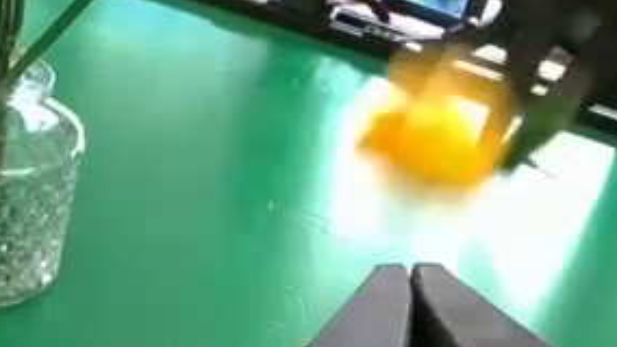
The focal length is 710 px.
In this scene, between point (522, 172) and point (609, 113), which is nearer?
point (522, 172)

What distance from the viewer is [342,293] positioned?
0.383 metres

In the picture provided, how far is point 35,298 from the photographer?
32.7 cm

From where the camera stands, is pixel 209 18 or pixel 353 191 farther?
pixel 209 18

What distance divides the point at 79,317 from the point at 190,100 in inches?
9.79

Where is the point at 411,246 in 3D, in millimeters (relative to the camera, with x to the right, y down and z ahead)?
(65, 46, 438)

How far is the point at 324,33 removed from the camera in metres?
0.722

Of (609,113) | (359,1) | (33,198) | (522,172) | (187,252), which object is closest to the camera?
(33,198)

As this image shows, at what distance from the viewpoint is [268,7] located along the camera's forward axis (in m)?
0.724

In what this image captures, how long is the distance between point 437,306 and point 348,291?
0.991 feet

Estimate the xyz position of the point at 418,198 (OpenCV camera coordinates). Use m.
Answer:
(0.077, 0.018, 0.492)

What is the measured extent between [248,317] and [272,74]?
31.3cm

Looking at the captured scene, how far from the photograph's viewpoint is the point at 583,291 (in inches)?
17.28

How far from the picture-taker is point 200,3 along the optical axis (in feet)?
2.439

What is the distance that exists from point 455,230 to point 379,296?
1.261 feet

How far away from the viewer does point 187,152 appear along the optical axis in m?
0.473

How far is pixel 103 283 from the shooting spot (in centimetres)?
34.8
